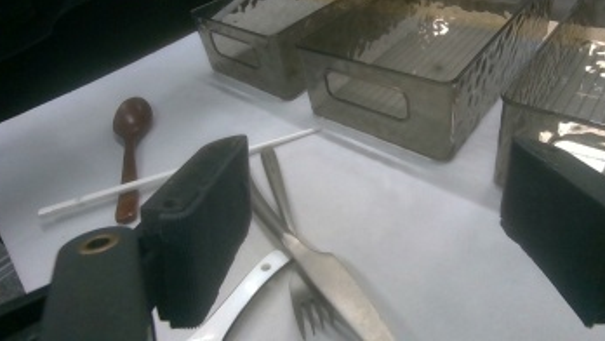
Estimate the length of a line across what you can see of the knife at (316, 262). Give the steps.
Physical span ≈ 1.9 cm
Endpoints: (304, 274), (328, 253)
Span in pixels = √((328 - 304)² + (274 - 253)²) = 32 px
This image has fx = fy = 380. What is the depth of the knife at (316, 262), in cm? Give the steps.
Depth = focal length × physical span / span in pixels = 380 × 1.9 / 32 = 22.6 cm
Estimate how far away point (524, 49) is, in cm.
37.7
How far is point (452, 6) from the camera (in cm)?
49.1
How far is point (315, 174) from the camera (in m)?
0.316
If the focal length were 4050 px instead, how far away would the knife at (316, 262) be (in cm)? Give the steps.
Depth = focal length × physical span / span in pixels = 4050 × 1.9 / 32 = 240.5 cm
